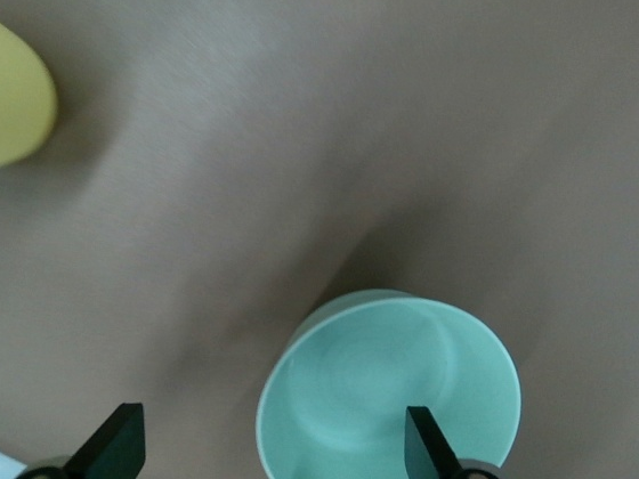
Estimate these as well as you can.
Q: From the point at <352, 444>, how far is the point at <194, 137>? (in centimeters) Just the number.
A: 18.5
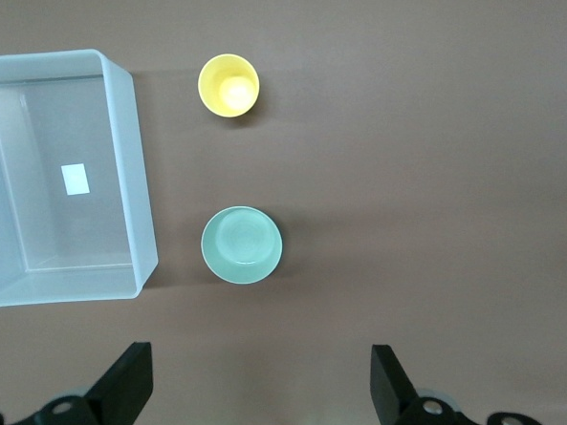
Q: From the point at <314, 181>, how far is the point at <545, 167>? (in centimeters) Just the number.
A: 35.9
